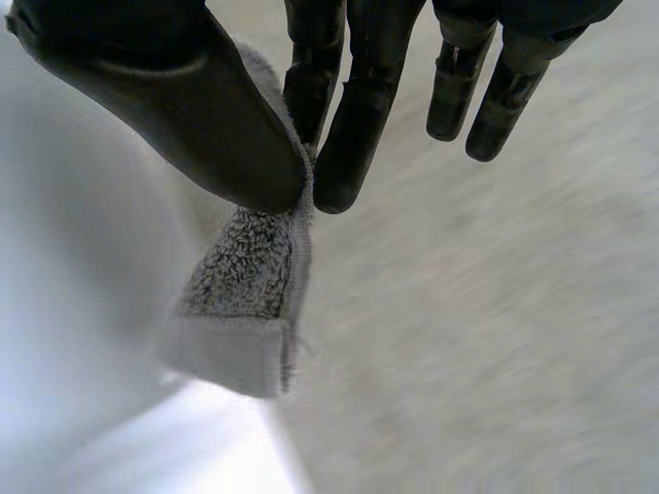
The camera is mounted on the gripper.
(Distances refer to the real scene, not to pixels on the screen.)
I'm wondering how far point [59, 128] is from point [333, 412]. 55.0 cm.
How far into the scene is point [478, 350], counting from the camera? 54.4 cm.
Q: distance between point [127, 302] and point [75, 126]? 28.4 cm.
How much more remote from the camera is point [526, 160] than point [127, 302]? 8.4 cm.
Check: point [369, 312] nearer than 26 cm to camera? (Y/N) N.
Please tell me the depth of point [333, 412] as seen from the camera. 59.4 cm.
